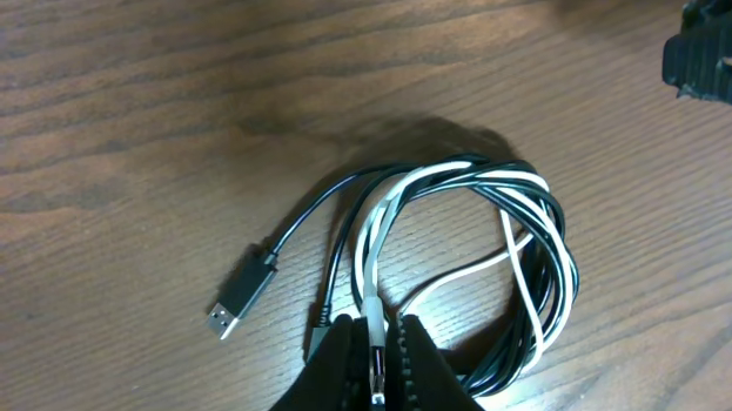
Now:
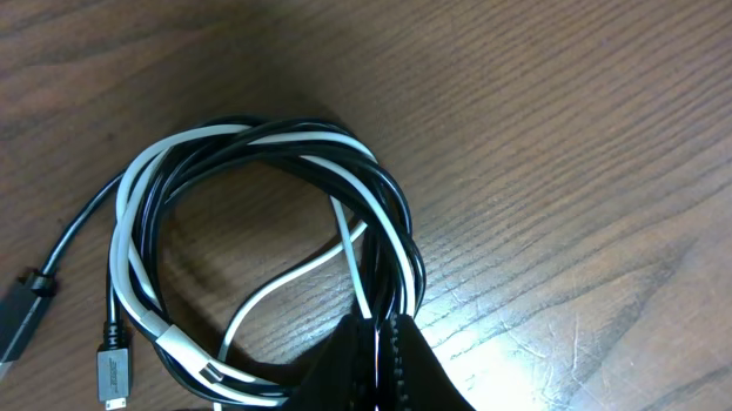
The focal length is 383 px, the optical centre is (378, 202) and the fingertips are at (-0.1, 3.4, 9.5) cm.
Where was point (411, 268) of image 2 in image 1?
[570, 266]
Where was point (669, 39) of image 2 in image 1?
out of view
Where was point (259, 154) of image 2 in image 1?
[474, 182]
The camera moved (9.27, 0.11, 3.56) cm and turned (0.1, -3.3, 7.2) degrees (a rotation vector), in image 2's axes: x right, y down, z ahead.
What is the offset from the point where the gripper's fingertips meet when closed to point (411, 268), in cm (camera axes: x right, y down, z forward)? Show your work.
Match in image 1: (570, 266)
Lens distortion: small
Without the rotation = (570, 266) rotated by (-0.1, 3.3, -7.2) degrees = (605, 242)
Shift in x = 605 - 411 = 194 px
Pixels from centre = 605 - 378 = 227 px
Depth = (focal length * move right - pixels from centre * move ahead) / shift = (383 * 9.27 - 227 * 3.56) / 194 = (3550.41 - 808.12) / 194 = 2742.29 / 194 = 14.1 cm
Right of the camera = (x - centre x) * depth / focal length = (411 - 378) * 14.1 / 383 = 1.2 cm
Down from the camera = (y - centre y) * depth / focal length = (268 - 202) * 14.1 / 383 = 2.4 cm
Offset = (right, down, depth) - fingertips = (1.2, 2.4, 14.1) - (-0.1, 3.4, 9.5) = (1.3, -1.0, 4.6) cm
If I closed now, would that point be between the fingertips? no
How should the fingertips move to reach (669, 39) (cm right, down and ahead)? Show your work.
Match in image 1: out of view, so can't triangulate
Estimated depth ≈ 16.7 cm
Right of the camera ≈ 12.9 cm
Down from the camera ≈ -7.2 cm
Offset = (right, down, depth) - fingertips = (12.9, -7.2, 16.7) - (-0.1, 3.4, 9.5) = (13.0, -10.6, 7.2) cm
If I closed now, would that point be between the fingertips? no
